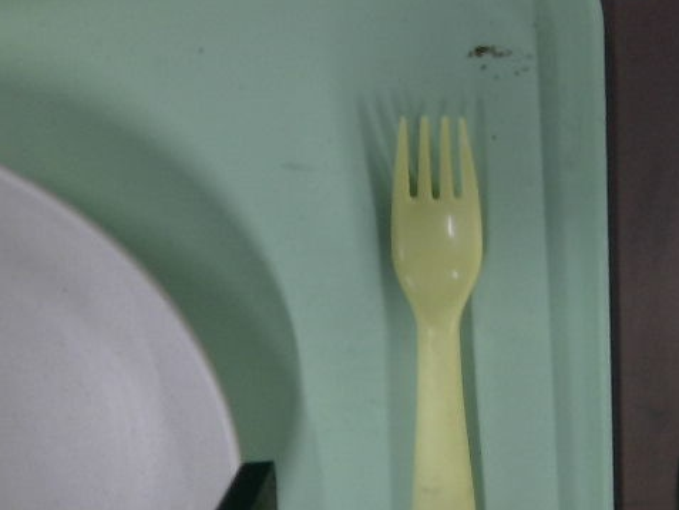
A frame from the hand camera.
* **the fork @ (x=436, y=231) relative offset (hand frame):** 9mm to the left, then 57mm up, then 29mm forward.
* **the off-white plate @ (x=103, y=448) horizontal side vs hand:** Left.
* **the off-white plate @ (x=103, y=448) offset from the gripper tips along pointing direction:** 36mm.
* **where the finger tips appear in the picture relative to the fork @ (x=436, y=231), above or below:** Below.
